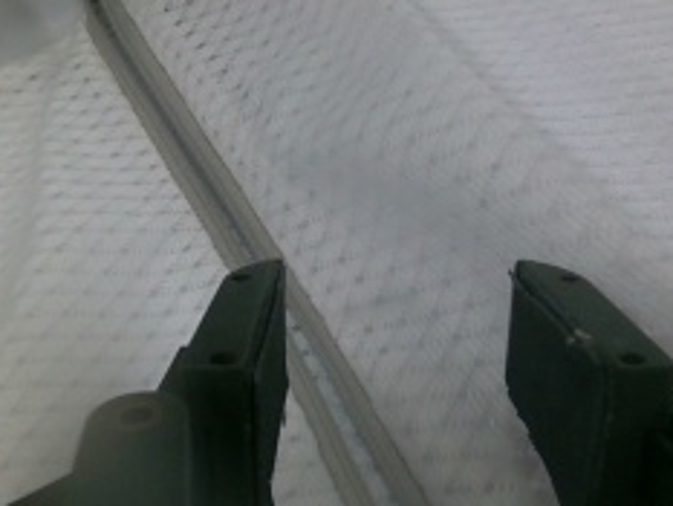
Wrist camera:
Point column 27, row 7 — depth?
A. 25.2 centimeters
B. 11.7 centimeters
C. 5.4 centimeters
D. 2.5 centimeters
A
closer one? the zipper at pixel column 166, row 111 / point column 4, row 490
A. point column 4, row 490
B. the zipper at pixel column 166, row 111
A
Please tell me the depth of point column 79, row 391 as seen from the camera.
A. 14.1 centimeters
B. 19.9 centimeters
A
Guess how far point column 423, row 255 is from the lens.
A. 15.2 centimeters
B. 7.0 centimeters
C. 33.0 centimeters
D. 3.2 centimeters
A
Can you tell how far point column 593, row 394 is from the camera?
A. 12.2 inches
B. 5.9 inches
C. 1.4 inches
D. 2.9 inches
D
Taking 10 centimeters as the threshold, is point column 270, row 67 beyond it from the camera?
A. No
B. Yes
B
